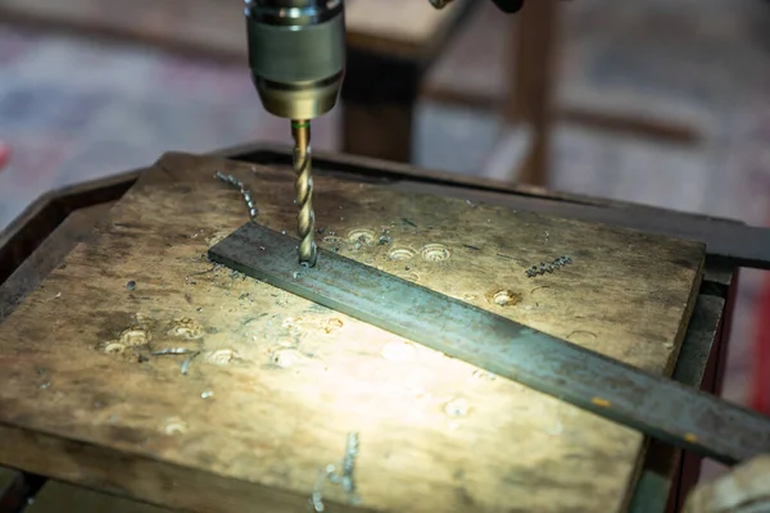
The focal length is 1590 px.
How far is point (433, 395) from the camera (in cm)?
85.9
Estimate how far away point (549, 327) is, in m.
0.906
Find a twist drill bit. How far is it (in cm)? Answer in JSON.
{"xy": [304, 191], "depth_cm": 92.0}
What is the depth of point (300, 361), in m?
0.883
